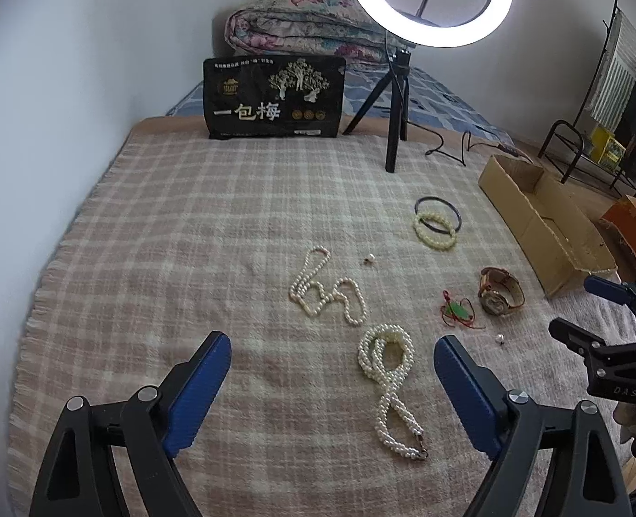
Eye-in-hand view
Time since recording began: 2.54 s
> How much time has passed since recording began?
2.54 s
> Is the spot at (509, 50) farther from the camera than the spot at (271, 470)? (yes/no)
yes
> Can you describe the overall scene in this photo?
Several pieces of jewellery, including pearl-like necklaces, bangles and a watch, are spread out on a checked cloth. Dark gripper jaws with blue pads reach in from the bottom, and another gripper shows at the right edge. Behind them are a black bag, a lit ring light on a tripod, a folded floral quilt and an open cardboard box.
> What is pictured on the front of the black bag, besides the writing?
Pale trees
> From the camera, how far is the checked blanket at (191, 246) (mm)? Leave out the unit.
287
> Say which is nearer to the lens: the spot at (124, 149) or the spot at (271, 326).
spot at (271, 326)
> Between the spot at (344, 447) and the spot at (385, 254), which is at greater depth?
spot at (385, 254)
